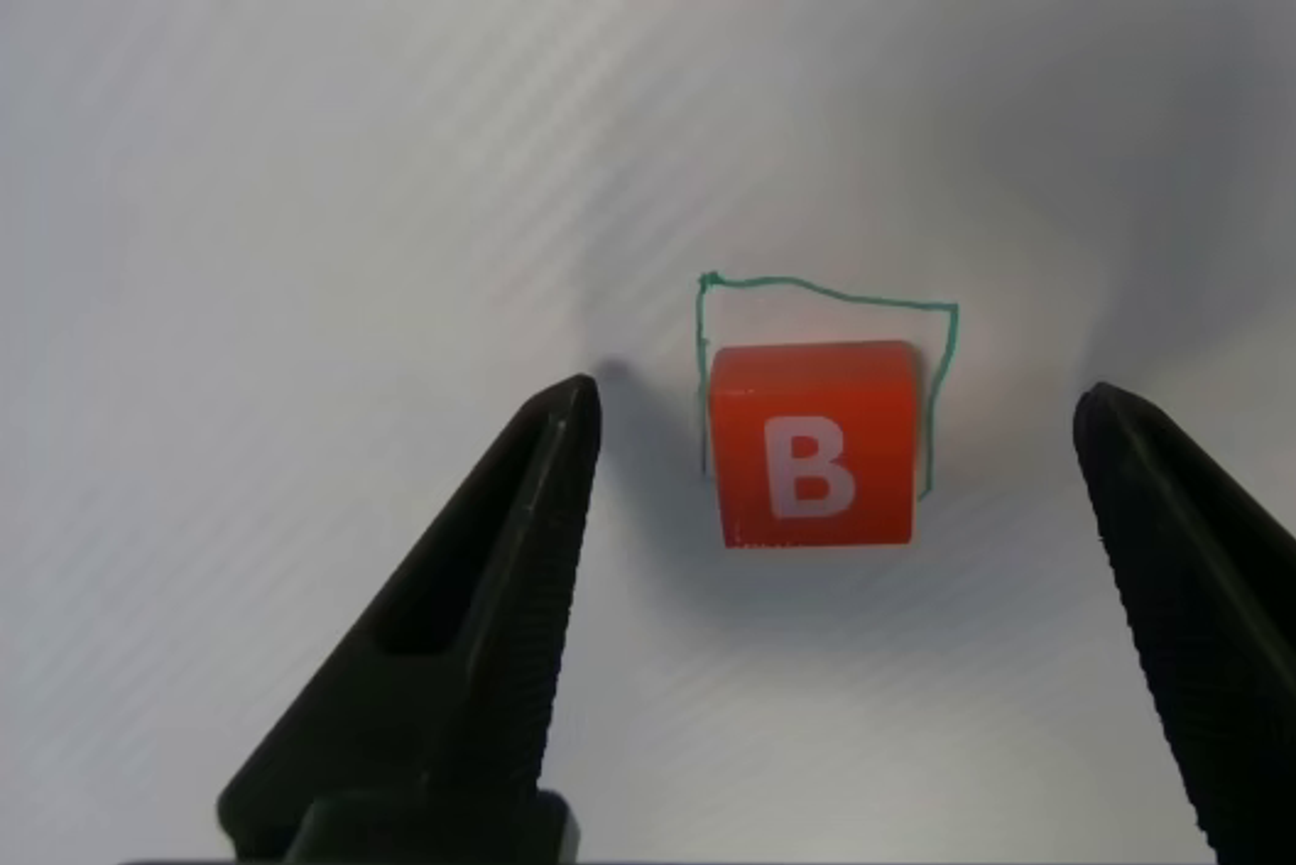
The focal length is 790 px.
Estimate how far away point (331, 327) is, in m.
0.126
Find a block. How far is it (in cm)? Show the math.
Location: (814, 405)
Opposite edges: (714, 446), (918, 442)
Size in pixels = √((918 - 714)² + (446 - 442)²) = 204 px
True size ≈ 3.0 cm
Depth = focal length · true size / size in pixels = 790 · 3.0 / 204 = 11.6 cm
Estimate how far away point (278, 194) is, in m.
0.116
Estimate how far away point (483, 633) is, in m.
0.076
